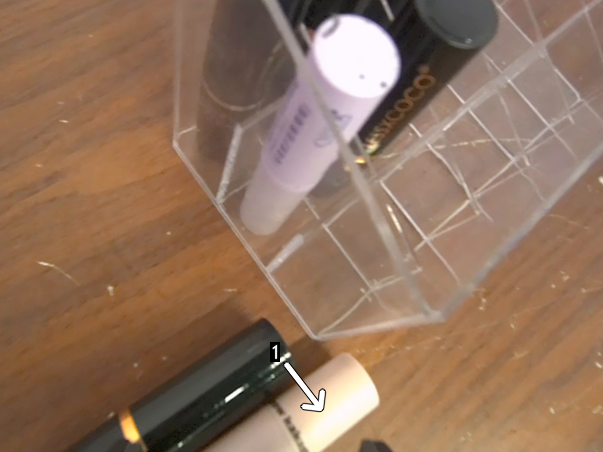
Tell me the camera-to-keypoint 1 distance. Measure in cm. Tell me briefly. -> From the lens, keypoint 1 is about 12.2 centimetres away.
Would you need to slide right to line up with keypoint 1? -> yes
